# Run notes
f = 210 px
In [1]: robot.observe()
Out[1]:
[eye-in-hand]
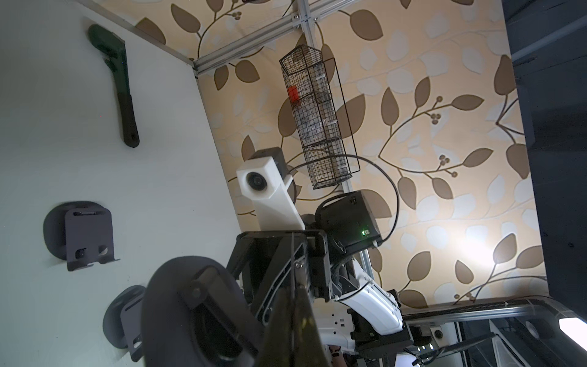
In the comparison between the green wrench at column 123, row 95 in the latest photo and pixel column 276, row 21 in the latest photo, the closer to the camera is the green wrench at column 123, row 95 in the latest photo.
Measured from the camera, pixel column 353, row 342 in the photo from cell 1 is 0.46 m away.
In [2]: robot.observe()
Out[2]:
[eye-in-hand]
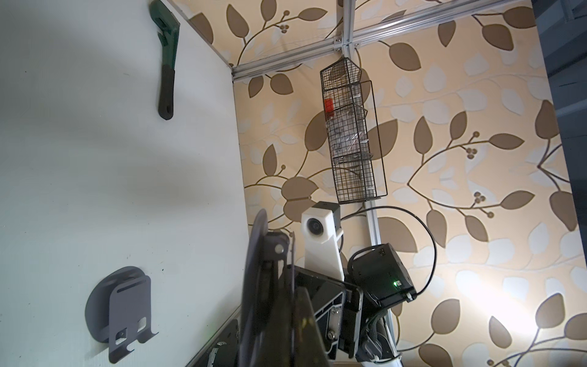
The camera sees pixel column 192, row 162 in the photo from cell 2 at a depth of 0.46 m.
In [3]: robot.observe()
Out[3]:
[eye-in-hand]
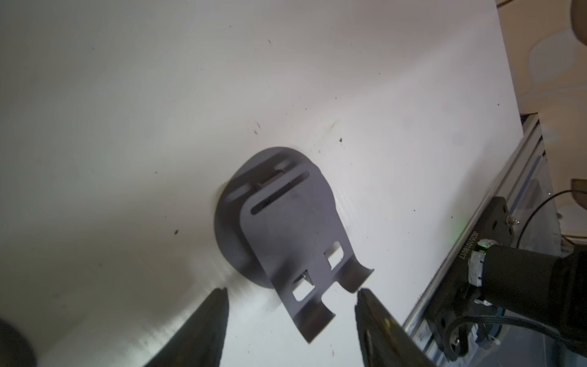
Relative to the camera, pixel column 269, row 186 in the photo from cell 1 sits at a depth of 0.19 m.
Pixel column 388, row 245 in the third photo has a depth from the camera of 0.18 m.
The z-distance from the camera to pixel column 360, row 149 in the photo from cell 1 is 0.70 m.
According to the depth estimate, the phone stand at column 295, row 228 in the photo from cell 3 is 0.12 m from the camera.
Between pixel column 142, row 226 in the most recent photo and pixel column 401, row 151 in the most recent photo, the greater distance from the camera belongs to pixel column 401, row 151 in the most recent photo.
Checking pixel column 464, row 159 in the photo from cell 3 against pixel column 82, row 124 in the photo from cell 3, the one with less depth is pixel column 82, row 124 in the photo from cell 3.
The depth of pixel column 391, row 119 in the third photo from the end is 0.67 m.
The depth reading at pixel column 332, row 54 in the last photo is 0.15 m.
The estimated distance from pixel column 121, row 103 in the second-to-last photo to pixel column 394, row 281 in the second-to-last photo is 0.48 m.
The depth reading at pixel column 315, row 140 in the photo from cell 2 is 0.73 m.
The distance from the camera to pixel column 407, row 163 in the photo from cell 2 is 0.66 m.
